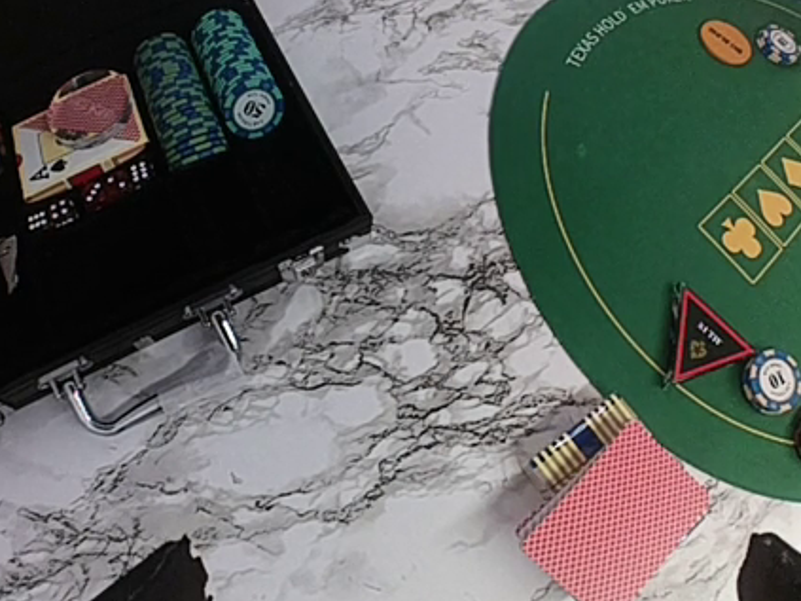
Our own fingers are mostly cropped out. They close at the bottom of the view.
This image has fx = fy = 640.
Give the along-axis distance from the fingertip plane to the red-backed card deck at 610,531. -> Around 14.7 cm to go.
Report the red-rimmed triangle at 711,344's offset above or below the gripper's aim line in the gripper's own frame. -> Move the gripper 11.9 cm down.
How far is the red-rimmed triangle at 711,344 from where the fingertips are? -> Looks like 31.6 cm.
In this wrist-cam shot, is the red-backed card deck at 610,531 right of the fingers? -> yes
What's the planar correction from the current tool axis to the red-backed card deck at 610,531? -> Shift 7.2 cm right and 16.3 cm down.
